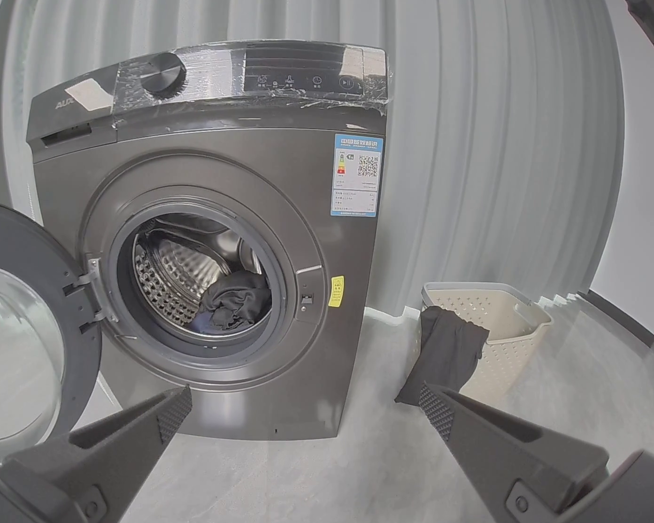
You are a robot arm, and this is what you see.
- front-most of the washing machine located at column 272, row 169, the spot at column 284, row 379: washing machine located at column 272, row 169
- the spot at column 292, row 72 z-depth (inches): 10
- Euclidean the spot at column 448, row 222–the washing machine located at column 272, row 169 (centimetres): 92
